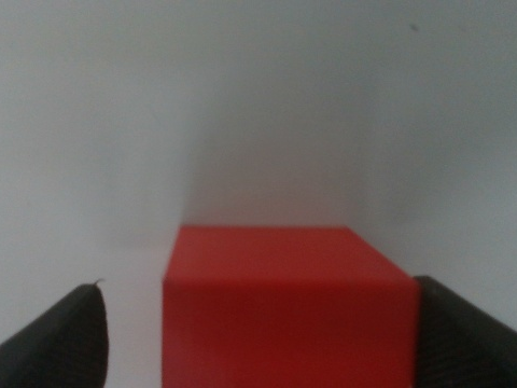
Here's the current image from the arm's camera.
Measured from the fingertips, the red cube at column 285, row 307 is 1.7 cm away.
